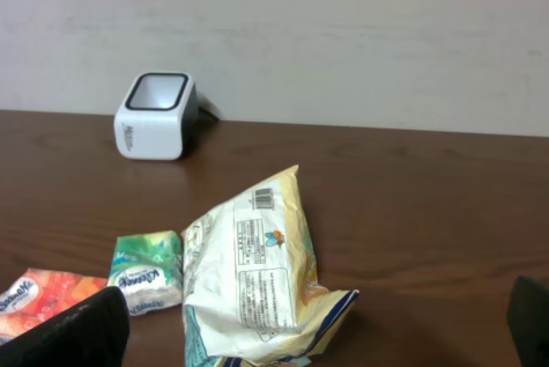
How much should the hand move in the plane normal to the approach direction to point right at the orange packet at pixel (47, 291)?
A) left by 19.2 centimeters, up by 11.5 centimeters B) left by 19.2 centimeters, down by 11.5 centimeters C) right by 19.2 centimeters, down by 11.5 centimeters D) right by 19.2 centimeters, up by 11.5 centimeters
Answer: B
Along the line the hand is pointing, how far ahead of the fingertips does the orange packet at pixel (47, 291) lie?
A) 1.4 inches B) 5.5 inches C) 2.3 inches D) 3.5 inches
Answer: B
